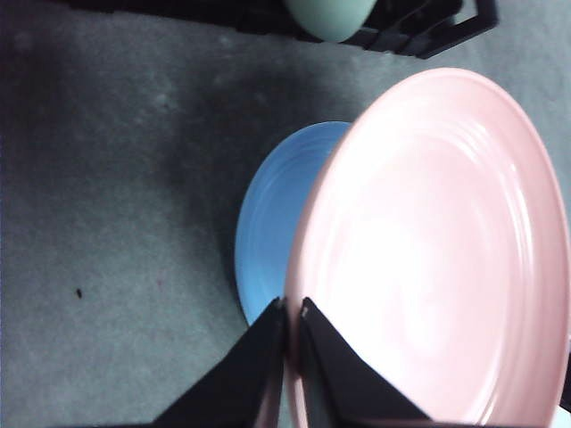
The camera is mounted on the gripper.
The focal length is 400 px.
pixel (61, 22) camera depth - 22.7 centimetres
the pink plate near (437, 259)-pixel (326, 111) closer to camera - the pink plate near (437, 259)
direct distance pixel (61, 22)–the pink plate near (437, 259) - 23.9 centimetres
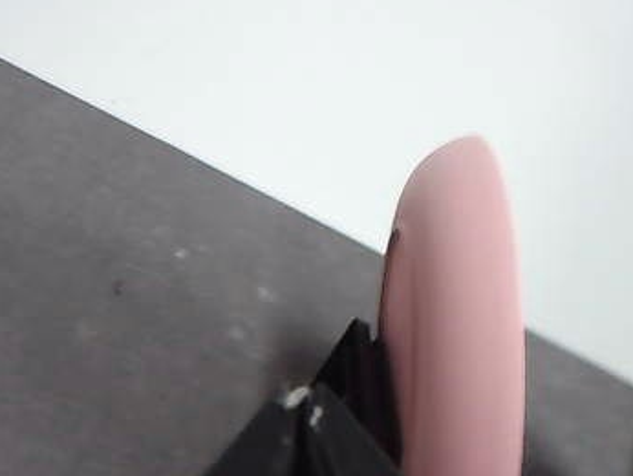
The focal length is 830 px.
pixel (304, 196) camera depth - 76.1 centimetres
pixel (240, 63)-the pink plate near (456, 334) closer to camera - the pink plate near (456, 334)
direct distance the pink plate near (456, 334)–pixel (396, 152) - 49.0 centimetres
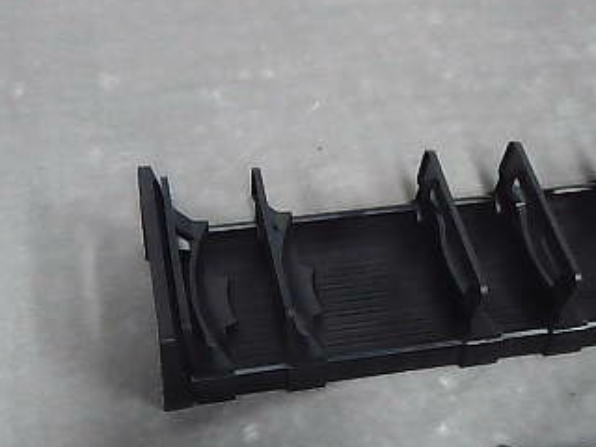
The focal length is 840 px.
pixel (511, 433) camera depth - 49.1 centimetres
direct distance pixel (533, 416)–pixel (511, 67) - 29.7 centimetres
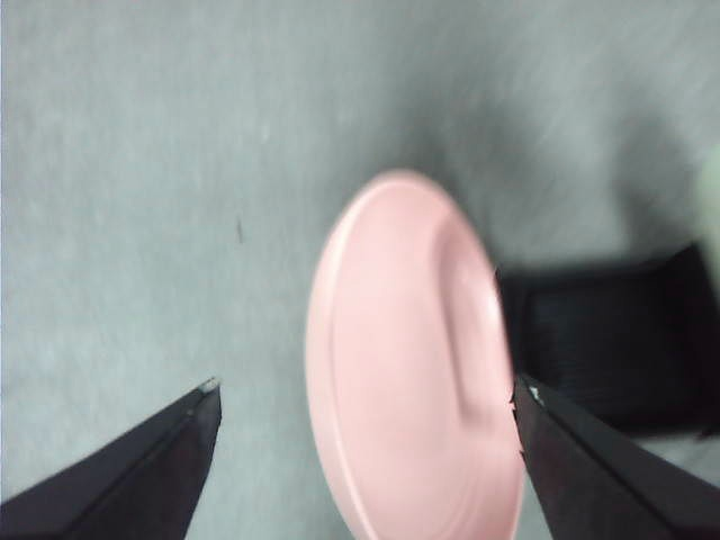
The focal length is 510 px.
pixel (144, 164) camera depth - 41.5 centimetres
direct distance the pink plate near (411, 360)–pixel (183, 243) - 22.2 centimetres
